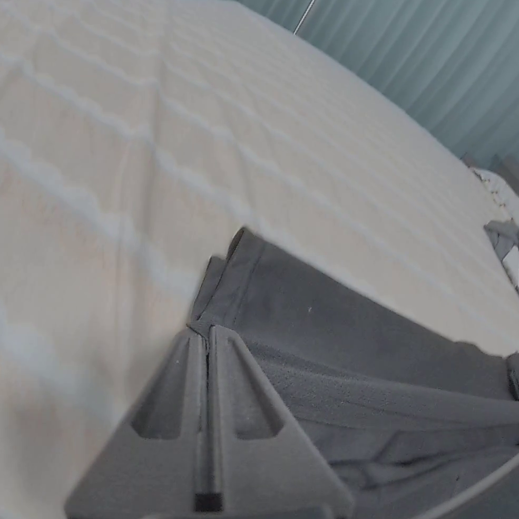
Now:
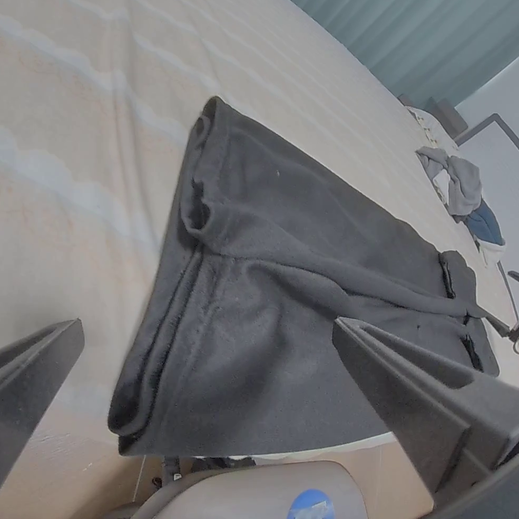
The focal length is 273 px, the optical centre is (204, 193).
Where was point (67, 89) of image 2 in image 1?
[67, 242]
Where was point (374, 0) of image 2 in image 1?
[429, 57]
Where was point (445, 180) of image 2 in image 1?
[516, 259]
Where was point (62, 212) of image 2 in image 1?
[44, 396]
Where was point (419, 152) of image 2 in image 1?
[487, 228]
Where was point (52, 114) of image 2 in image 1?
[47, 277]
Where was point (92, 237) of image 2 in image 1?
[72, 425]
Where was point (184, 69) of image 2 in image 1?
[211, 193]
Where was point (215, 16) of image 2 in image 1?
[258, 108]
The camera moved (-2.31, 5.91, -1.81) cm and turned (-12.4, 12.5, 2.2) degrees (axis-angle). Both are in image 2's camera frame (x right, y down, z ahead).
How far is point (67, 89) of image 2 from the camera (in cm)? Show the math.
In image 1: (67, 242)
Lens distortion: too large to triangulate
Estimated depth ≈ 13.6 cm
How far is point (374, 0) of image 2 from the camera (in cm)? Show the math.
In image 1: (429, 57)
Lens distortion: too large to triangulate
Estimated depth ≈ 116.0 cm
